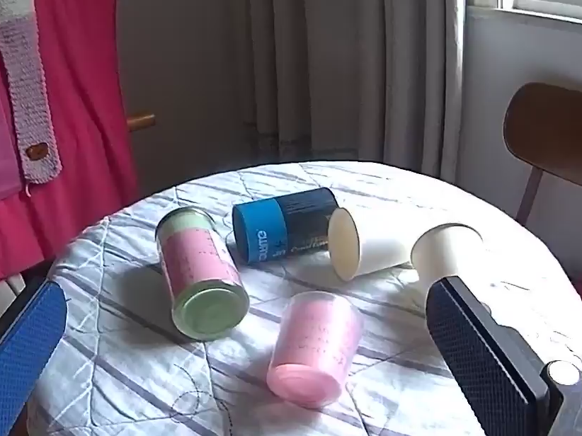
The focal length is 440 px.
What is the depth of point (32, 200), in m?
1.074
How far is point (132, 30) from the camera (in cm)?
142.4
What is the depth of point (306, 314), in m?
0.296
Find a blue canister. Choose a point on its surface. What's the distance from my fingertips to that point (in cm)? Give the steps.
Where the fingertips would meet: pixel (242, 268), depth ≈ 13.1 cm
Blue canister: pixel (278, 226), depth ≈ 43.3 cm
Ahead = object depth − fingertip depth = 43.3 − 13.1 = 30.2 cm
Right of the fingertips ≈ 3.6 cm
Down from the fingertips ≈ 3.7 cm
Distance = √(ahead² + right² + down²) = √(30.2² + 3.6² + 3.7²) = 30.6 cm
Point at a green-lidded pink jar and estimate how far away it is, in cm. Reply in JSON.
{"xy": [203, 281], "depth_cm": 33.6}
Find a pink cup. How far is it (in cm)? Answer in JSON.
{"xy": [321, 329], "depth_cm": 28.3}
